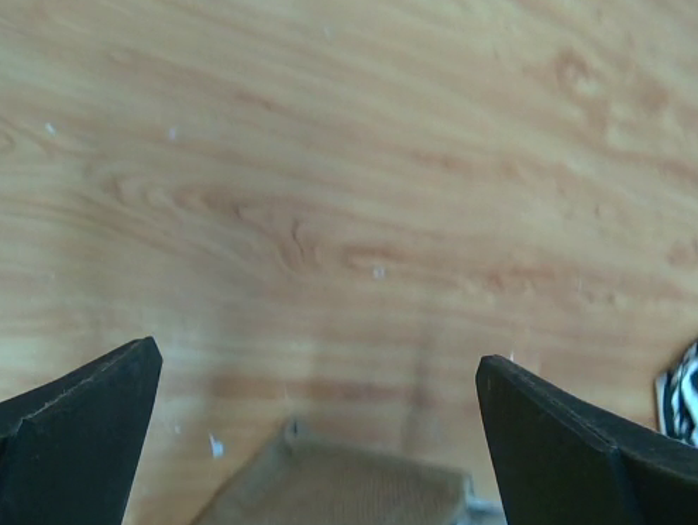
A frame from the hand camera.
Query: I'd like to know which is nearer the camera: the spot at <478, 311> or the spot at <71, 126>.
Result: It looks like the spot at <71, 126> is nearer.
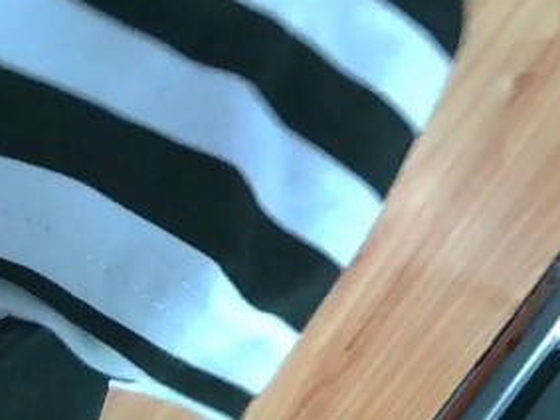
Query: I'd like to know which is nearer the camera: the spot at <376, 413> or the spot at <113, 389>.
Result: It looks like the spot at <113, 389> is nearer.
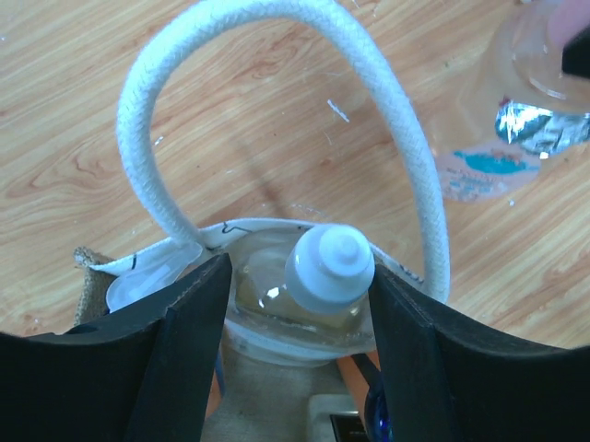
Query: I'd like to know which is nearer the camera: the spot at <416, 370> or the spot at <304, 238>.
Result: It looks like the spot at <416, 370> is nearer.
